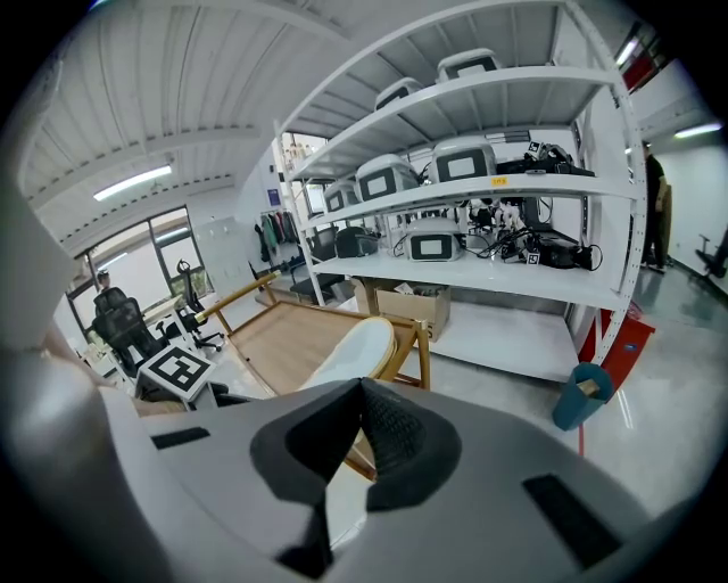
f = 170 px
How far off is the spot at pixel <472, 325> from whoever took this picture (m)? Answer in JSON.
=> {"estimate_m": 1.01}
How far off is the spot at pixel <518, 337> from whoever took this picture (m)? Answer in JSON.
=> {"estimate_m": 0.81}
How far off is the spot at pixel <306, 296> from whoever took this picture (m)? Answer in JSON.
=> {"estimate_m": 2.24}
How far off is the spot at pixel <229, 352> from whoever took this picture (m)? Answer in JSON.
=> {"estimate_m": 1.64}
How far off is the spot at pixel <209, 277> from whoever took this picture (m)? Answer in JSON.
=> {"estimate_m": 2.83}
